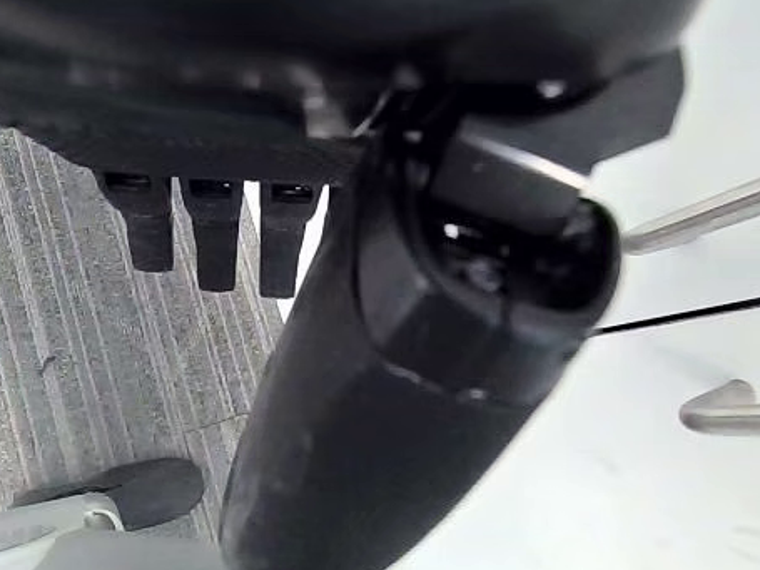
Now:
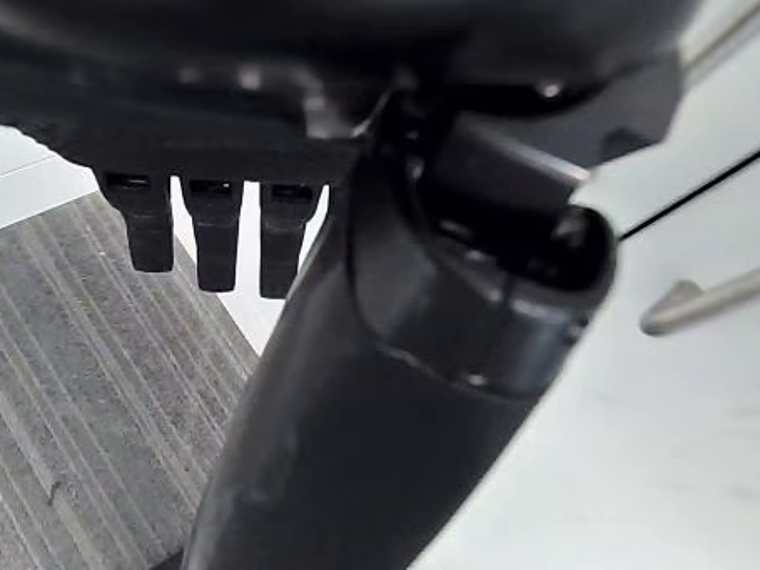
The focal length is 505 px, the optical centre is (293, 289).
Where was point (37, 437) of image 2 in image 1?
[45, 308]
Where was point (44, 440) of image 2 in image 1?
[51, 313]
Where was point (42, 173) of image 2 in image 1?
hidden
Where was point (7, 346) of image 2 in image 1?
[40, 212]
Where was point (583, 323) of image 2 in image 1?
on the gripper
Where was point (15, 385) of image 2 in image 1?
[38, 252]
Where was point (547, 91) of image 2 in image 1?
on the gripper
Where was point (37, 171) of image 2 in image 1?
hidden
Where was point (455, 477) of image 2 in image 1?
on the gripper
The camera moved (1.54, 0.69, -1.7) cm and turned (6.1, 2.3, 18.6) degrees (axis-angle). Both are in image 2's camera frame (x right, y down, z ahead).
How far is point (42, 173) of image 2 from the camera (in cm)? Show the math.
Same point in image 1: hidden, so can't triangulate
Depth by eye ~ 63.2 cm
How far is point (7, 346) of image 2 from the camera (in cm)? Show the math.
Same point in image 1: (40, 212)
Lens distortion: small
Without the rotation = (40, 212) rotated by (-6.1, -2.3, -18.6) degrees = (12, 354)
Disparity in y = 354 - 346 = 8 px, too small to triangulate
Depth by eye ~ 60.0 cm
